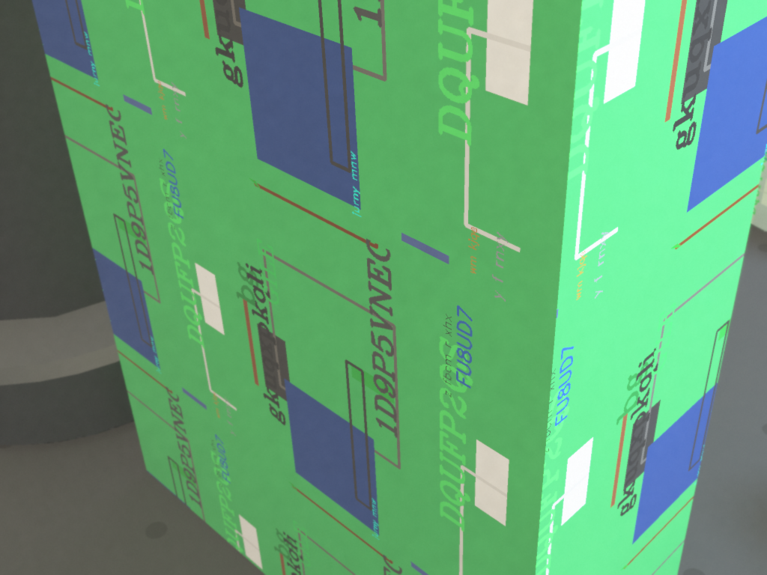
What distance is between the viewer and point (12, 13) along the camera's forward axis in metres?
0.291

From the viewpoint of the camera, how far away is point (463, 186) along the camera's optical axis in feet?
0.523

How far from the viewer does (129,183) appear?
247mm

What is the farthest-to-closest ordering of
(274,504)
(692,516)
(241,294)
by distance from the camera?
1. (692,516)
2. (274,504)
3. (241,294)

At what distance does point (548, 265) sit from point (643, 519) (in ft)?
0.323

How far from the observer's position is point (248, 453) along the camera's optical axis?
10.51 inches

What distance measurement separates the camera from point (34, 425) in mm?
337

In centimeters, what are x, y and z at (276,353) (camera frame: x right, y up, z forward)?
(-2.5, -1.5, 23.0)

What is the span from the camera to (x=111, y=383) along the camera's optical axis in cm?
33.7

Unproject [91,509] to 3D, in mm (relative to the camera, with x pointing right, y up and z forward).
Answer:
(-94, -71, 322)

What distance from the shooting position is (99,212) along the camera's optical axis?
26.7cm

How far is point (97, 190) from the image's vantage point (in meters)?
0.262

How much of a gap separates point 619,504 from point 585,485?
23mm

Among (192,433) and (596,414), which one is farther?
(192,433)

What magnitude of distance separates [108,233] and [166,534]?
10.1 centimetres

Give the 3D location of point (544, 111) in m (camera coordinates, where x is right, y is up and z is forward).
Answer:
(0.023, 0.025, 0.140)

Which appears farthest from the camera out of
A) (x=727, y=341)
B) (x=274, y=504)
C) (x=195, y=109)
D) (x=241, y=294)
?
(x=727, y=341)

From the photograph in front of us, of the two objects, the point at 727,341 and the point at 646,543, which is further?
the point at 727,341

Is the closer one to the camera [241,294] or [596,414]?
[596,414]

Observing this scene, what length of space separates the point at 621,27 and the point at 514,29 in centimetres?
1.5

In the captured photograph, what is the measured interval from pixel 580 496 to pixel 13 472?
217mm

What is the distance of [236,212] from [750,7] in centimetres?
10.9

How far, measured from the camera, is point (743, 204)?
0.195m
